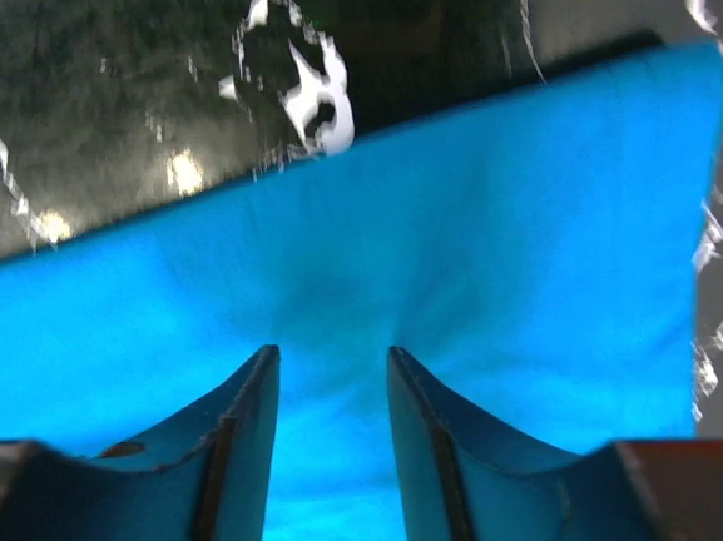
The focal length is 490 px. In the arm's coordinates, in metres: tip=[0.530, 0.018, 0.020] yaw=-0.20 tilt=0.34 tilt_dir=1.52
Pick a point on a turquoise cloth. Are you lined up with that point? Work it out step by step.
Turquoise cloth: pixel (505, 237)
Where the gripper would land: (333, 338)
Offset right in the picture ≈ 0.049 m
Offset up in the picture ≈ 0.036 m
Picture right, in the arm's axes = (cos(yaw), sin(yaw)) = (cos(-0.20), sin(-0.20)) = (0.980, -0.199)
Picture up, in the arm's axes = (-sin(yaw), cos(yaw)) = (0.199, 0.980)
Move = offset right * picture right + offset up * picture up = 0.049 * (0.980, -0.199) + 0.036 * (0.199, 0.980) = (0.055, 0.026) m
New position = tip + move = (0.530, 0.018) + (0.055, 0.026) = (0.585, 0.044) m
Length of the move = sqrt(0.055^2 + 0.026^2) = 0.061 m
Lined up (within 0.02 m)? 0.061 >= 0.02, so no
